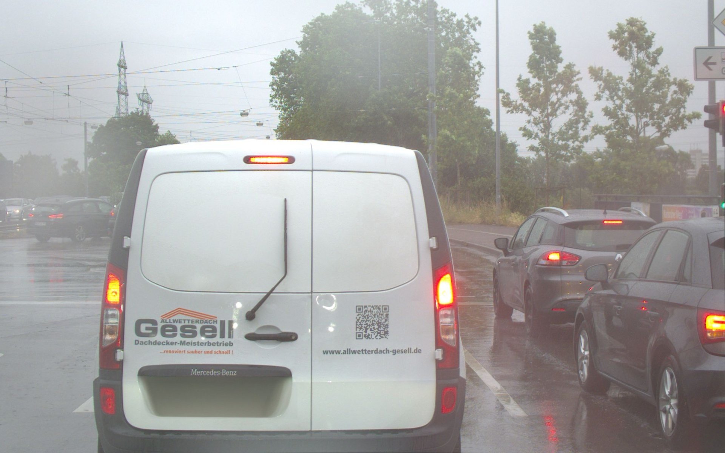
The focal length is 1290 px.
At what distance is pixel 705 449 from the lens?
7504 mm

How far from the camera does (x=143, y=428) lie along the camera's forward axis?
5769 mm

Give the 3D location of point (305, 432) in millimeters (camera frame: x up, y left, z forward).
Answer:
(-923, 243, 5720)

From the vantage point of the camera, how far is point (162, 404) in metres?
5.77

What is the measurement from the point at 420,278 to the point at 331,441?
821 millimetres

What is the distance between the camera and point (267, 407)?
574 cm

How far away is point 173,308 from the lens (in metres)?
5.76

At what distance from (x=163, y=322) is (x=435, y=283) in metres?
1.24

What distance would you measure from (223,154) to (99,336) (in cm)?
98

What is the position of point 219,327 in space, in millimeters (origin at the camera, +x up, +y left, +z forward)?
(-469, 624, 5760)

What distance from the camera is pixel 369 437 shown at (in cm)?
575

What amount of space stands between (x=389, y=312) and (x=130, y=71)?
1.59 metres

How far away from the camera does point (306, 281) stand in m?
5.77

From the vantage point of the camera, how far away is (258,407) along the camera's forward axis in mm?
5758

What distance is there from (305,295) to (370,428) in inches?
25.8

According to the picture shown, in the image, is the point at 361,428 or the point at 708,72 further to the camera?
the point at 708,72

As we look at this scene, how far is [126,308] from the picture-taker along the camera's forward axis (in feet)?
18.9

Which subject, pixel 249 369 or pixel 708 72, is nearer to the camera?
pixel 249 369

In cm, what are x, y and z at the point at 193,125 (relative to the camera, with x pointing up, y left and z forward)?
(42, 74, 574)

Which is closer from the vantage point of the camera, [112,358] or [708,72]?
[112,358]

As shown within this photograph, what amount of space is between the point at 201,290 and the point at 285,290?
1.24 feet
